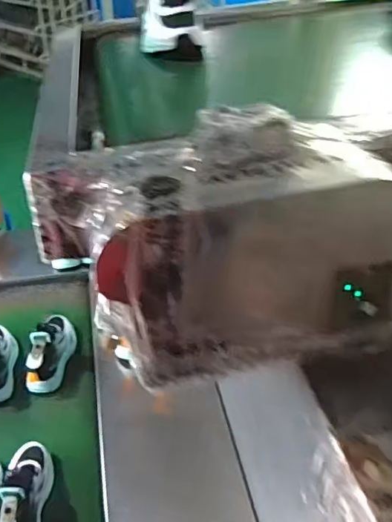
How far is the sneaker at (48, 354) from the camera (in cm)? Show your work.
Edge pixels: (57, 314), (43, 394)
Physical span across the line of sight: about 17.8 cm
Apparent span = sqrt((57 - 43)^2 + (394 - 314)^2) = 81 px
Focal length: about 510 px
Depth = focal length * physical span / apparent span = 510 * 17.8 / 81 = 112.1 cm
